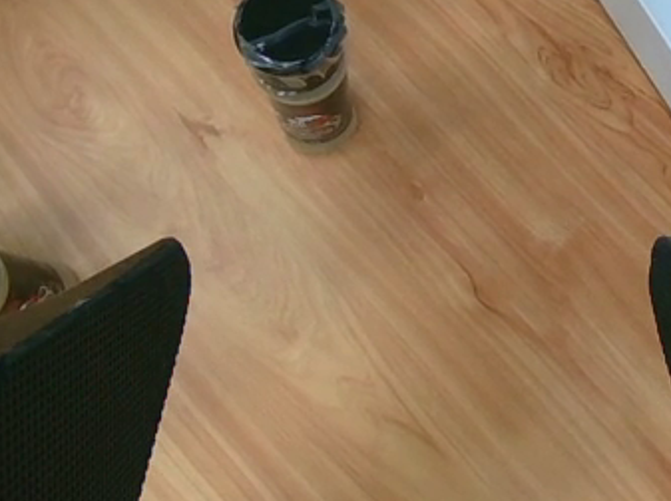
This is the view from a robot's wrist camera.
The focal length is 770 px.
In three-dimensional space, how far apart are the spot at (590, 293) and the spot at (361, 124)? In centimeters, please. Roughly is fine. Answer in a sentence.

The distance of the spot at (590, 293) from the spot at (361, 124) is about 14 centimeters.

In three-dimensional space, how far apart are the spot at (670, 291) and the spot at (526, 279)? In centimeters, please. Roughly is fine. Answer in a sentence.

The distance of the spot at (670, 291) from the spot at (526, 279) is about 23 centimeters.

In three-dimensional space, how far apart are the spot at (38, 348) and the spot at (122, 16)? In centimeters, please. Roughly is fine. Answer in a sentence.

The distance of the spot at (38, 348) from the spot at (122, 16) is about 34 centimeters.

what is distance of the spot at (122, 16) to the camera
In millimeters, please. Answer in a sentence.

The camera is separated from the spot at (122, 16) by 404 millimeters.

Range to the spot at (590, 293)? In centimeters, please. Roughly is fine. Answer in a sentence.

Relative to the camera, the spot at (590, 293) sits at a depth of 36 centimeters.

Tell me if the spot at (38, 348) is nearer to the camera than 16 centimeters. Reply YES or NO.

YES

